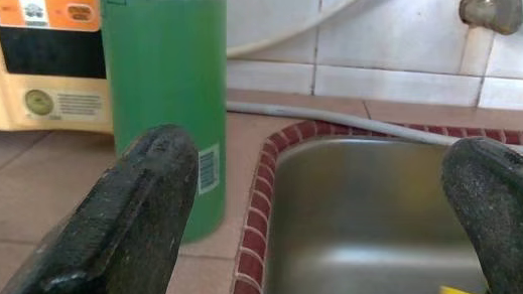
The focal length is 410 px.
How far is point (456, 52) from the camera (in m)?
0.45
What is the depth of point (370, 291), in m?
0.41
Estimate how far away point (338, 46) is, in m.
0.45
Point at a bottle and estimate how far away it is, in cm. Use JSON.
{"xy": [165, 101], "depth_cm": 19.3}
